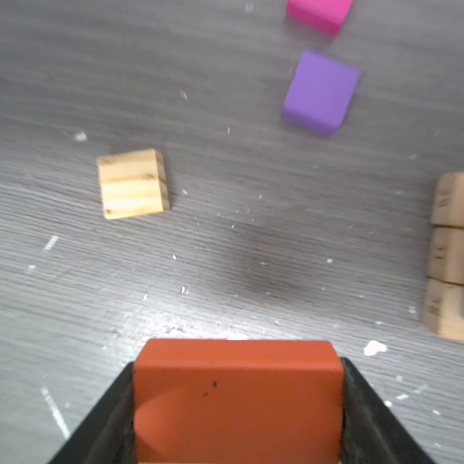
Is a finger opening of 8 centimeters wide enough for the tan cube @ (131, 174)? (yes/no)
yes
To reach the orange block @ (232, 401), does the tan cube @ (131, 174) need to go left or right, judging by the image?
right
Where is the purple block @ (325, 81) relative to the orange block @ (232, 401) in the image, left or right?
right
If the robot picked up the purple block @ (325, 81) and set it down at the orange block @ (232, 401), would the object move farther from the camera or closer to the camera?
closer
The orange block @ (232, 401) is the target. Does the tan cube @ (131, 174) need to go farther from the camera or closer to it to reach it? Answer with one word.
closer
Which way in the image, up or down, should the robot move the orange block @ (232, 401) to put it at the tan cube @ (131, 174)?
up
